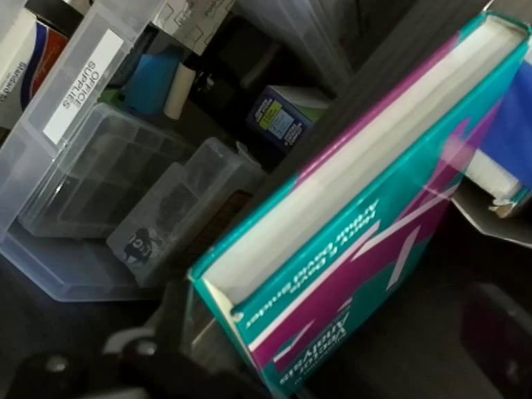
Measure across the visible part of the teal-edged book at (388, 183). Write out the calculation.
Physical span ≈ 15.2 cm
Endpoints: (232, 340), (528, 44)
Span in pixels = √((528 - 232)² + (340 - 44)²) = 419 px
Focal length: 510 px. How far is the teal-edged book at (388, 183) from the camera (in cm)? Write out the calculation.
Distance = focal length · physical span / span in pixels = 510 · 15.2 / 419 = 18.5 cm
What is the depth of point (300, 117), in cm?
39.2
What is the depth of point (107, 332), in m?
0.383
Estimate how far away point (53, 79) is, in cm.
36.4
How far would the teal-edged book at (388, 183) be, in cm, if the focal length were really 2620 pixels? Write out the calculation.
Distance = focal length · physical span / span in pixels = 2620 · 15.2 / 419 = 95.0 cm
